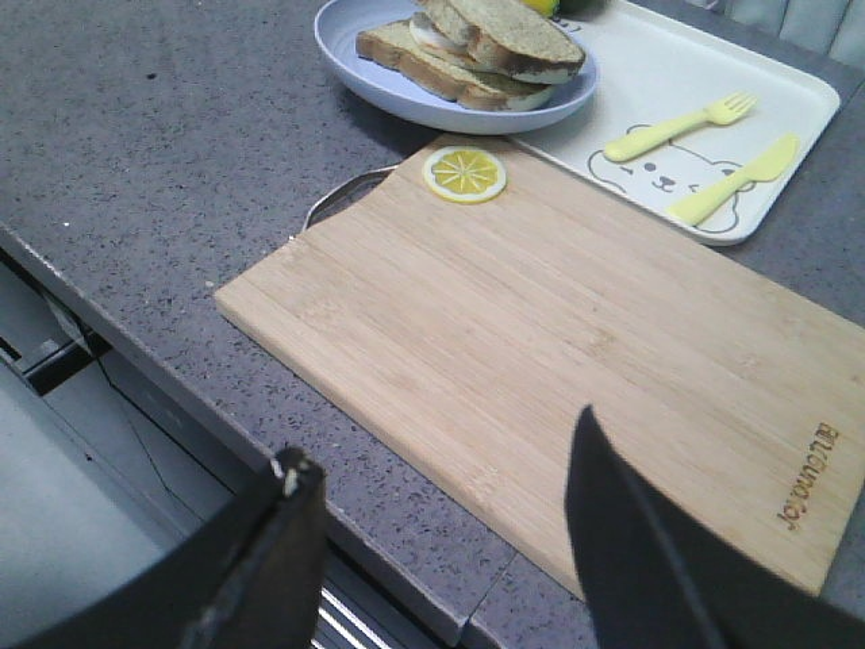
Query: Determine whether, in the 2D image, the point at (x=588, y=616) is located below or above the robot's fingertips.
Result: Below
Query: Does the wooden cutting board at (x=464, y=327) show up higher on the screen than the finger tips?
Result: Yes
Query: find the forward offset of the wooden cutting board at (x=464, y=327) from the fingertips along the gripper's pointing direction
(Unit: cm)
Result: 25.1
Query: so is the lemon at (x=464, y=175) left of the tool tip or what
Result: No
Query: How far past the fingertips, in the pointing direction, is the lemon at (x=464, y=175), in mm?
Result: 362
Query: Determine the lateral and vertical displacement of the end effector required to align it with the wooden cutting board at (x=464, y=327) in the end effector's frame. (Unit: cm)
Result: right by 1.5 and down by 7.1
